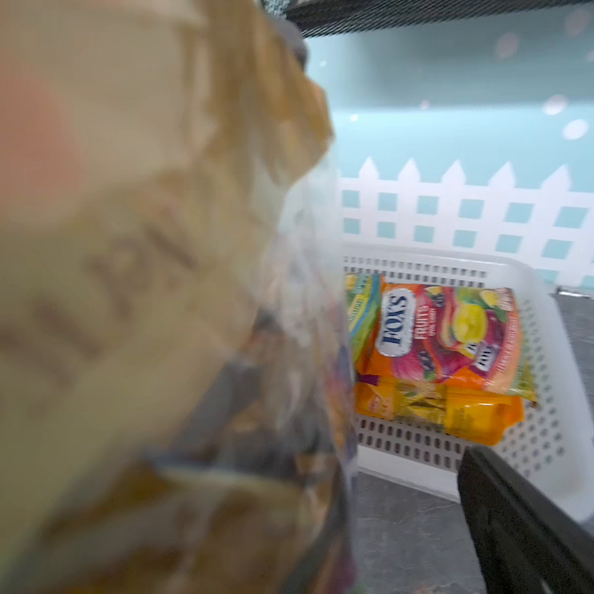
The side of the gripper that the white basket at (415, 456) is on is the right.
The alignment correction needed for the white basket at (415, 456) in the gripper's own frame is 0.111 meters to the right and 0.205 meters down.
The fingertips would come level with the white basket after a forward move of 0.169 meters.
